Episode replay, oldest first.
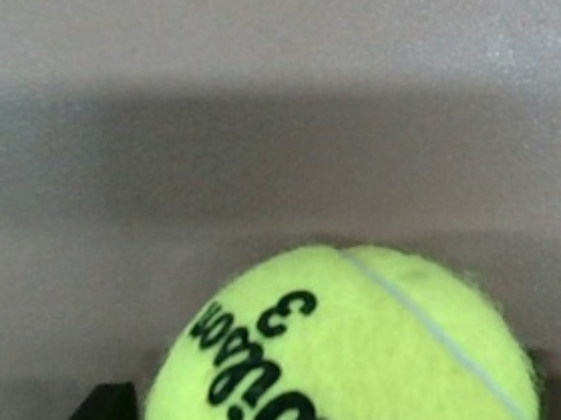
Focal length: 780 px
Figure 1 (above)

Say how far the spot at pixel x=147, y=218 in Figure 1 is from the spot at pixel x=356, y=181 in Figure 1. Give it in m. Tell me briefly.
I get 0.04 metres.
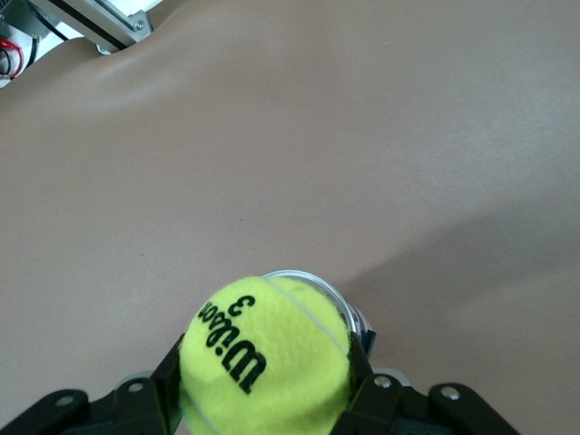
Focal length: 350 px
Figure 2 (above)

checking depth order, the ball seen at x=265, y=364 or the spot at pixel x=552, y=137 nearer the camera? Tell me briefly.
The ball seen at x=265, y=364 sits closer.
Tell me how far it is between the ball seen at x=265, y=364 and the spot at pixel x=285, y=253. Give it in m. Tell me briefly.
approx 0.27 metres
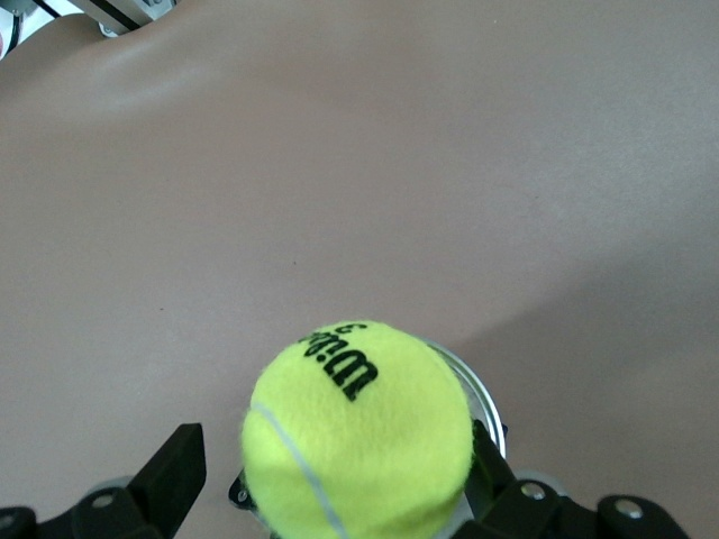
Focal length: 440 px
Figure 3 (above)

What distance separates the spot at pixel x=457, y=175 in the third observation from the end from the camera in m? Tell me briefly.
The depth is 0.16 metres.
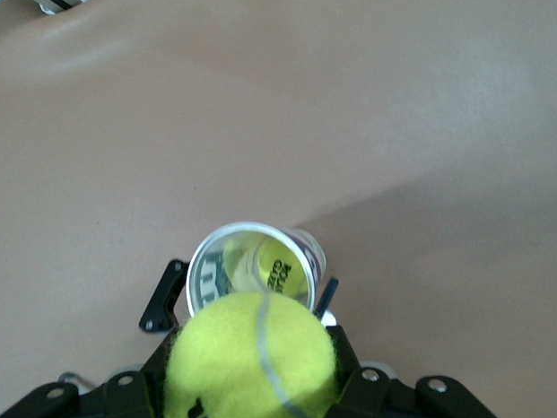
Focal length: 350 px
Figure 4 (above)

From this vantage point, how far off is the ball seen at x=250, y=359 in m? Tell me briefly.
Depth: 0.12 metres.
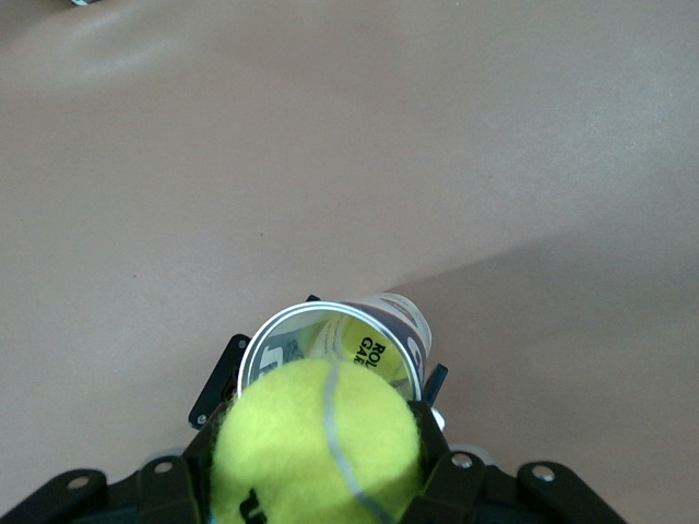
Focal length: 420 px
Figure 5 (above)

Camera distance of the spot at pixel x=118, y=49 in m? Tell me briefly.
Roughly 0.40 metres from the viewpoint.
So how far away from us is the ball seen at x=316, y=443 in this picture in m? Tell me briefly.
0.12 metres.
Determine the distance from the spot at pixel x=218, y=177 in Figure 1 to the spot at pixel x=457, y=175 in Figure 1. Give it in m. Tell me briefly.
About 0.05 metres, straight-line.
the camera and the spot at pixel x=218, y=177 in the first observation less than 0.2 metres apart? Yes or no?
Yes
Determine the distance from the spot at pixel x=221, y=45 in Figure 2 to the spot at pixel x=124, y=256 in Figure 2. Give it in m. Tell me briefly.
Roughly 0.29 metres.
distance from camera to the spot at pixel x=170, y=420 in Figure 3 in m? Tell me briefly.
I'd say 0.40 metres.
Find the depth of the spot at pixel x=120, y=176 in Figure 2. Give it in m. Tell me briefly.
About 0.45 metres from the camera.
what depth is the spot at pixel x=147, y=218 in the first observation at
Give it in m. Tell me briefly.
The camera is 0.17 metres from the spot at pixel x=147, y=218 in the first observation.
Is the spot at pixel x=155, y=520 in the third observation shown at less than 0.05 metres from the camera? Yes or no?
No
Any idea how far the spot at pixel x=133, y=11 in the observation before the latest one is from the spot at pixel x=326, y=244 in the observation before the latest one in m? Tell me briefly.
I get 0.36 metres.
